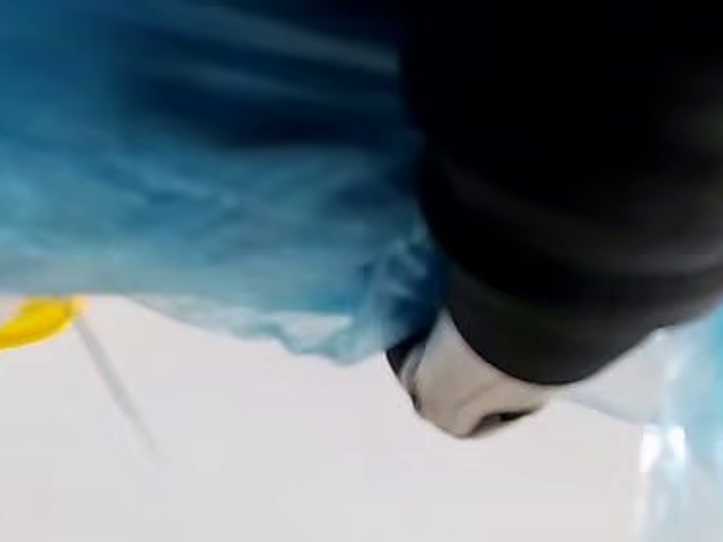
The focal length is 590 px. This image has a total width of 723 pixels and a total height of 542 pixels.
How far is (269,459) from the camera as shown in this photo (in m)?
0.422

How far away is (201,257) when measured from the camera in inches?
3.95

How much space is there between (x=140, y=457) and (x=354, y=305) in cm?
40.8

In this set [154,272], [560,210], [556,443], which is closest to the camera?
[560,210]

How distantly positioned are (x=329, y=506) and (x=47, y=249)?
38.8 centimetres

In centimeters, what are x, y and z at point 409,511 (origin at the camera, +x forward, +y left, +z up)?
(42.3, -3.7, -18.2)

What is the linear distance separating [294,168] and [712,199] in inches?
2.18

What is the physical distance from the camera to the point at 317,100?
85mm

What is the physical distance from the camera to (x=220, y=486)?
450 millimetres

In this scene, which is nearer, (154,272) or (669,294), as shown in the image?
(669,294)

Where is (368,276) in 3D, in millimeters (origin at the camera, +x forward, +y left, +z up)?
(100, -1, -1)

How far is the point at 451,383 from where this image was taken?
0.105 metres

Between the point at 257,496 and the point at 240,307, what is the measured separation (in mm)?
385

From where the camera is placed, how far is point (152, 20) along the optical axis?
77 millimetres

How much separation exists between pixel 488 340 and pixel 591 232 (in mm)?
24

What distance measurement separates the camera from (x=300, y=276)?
0.330ft

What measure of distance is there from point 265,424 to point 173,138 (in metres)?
0.341

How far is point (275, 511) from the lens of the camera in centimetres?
45.4

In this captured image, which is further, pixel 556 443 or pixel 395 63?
pixel 556 443

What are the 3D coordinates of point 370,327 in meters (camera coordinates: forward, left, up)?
(0.106, -0.002, -0.010)

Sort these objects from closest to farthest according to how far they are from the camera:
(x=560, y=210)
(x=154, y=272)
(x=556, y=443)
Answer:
(x=560, y=210) < (x=154, y=272) < (x=556, y=443)

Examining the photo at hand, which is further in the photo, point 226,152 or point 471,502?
point 471,502

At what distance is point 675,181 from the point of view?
0.218 feet
